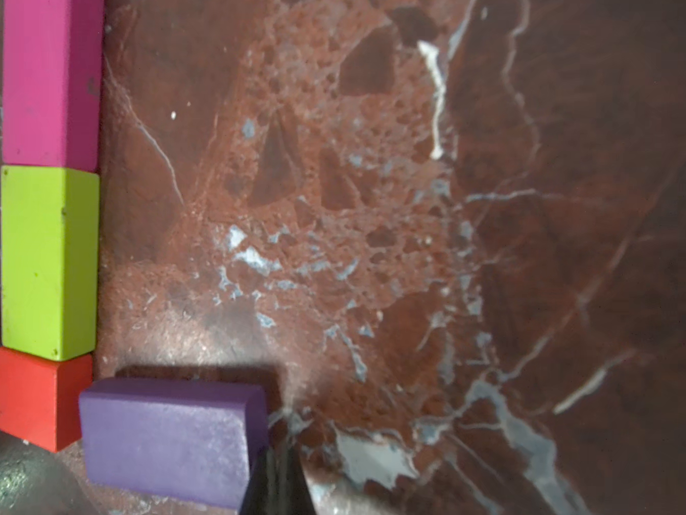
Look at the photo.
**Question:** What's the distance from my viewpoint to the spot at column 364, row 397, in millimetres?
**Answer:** 98 mm

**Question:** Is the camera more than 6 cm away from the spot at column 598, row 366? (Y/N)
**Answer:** Y

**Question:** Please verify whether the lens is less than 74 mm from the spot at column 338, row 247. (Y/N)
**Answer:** N

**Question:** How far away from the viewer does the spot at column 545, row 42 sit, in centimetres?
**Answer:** 8.8 cm

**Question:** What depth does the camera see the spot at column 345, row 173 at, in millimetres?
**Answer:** 96 mm

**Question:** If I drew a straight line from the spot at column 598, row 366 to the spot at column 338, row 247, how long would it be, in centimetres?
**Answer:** 6.3 cm

